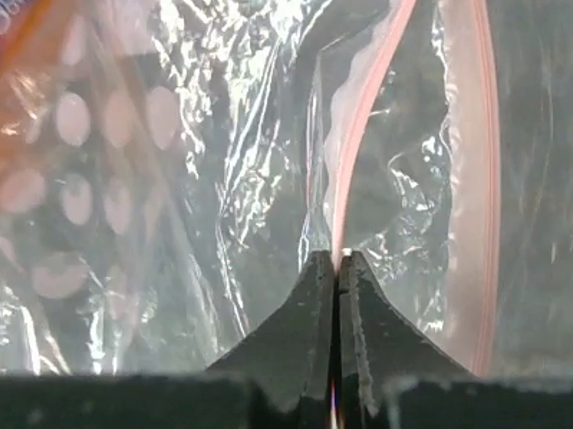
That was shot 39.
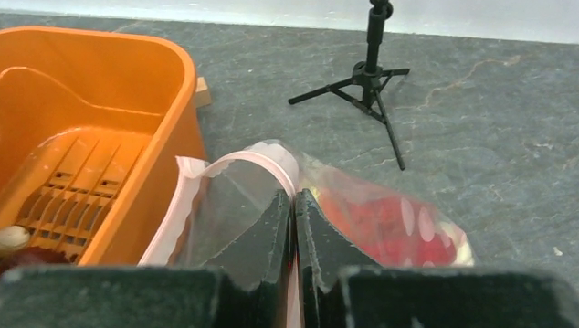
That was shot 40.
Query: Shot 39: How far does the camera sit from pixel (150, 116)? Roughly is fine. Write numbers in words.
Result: three hundred sixty millimetres
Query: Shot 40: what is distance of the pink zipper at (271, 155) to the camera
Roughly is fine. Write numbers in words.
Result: one hundred fifty-six millimetres
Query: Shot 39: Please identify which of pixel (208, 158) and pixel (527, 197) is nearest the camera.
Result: pixel (527, 197)
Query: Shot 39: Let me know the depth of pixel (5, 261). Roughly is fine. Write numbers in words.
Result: three hundred ninety millimetres
